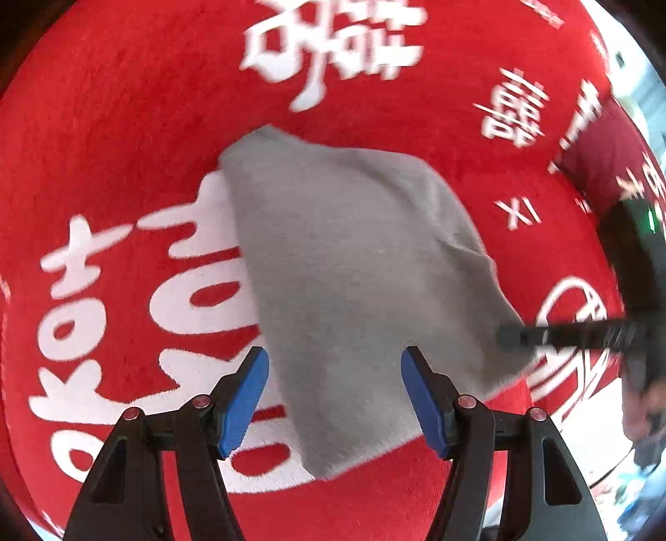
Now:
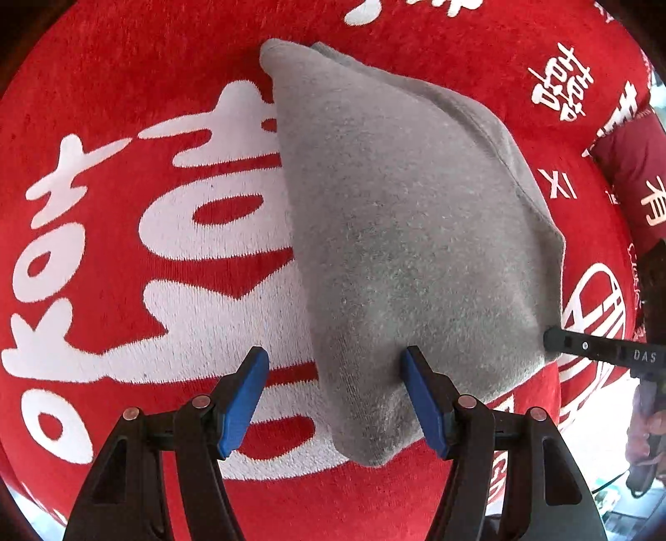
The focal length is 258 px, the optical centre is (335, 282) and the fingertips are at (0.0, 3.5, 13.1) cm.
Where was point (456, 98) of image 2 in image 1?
[383, 159]
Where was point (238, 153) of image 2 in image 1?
[219, 245]
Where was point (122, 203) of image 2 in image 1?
[133, 286]
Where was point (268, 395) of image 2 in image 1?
[253, 427]
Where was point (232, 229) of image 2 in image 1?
[220, 309]
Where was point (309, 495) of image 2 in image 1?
[290, 506]
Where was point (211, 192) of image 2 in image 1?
[202, 280]
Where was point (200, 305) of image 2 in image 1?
[201, 367]
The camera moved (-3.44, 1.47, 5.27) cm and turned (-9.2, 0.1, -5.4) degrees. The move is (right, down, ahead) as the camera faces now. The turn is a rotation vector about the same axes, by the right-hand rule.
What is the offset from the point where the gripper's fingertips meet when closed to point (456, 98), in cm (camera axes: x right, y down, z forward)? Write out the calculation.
In image 1: (383, 159)
Lens distortion: too large to triangulate
Depth by eye ≈ 17.2 cm
Right of the camera ≈ 11.2 cm
Down from the camera ≈ -17.1 cm
Offset = (right, down, depth) − fingertips = (11.2, -17.1, 17.2) − (0.0, 3.5, 13.1) = (11.2, -20.6, 4.1) cm
Would closing now pinch that exact spot? no
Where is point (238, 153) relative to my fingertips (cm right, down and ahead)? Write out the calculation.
In image 1: (219, 245)
Lens distortion: too large to triangulate
Depth by eye ≈ 16.3 cm
Right of the camera ≈ -7.1 cm
Down from the camera ≈ -9.5 cm
Offset = (right, down, depth) − fingertips = (-7.1, -9.5, 16.3) − (0.0, 3.5, 13.1) = (-7.1, -13.0, 3.2) cm
Would closing now pinch that exact spot? no
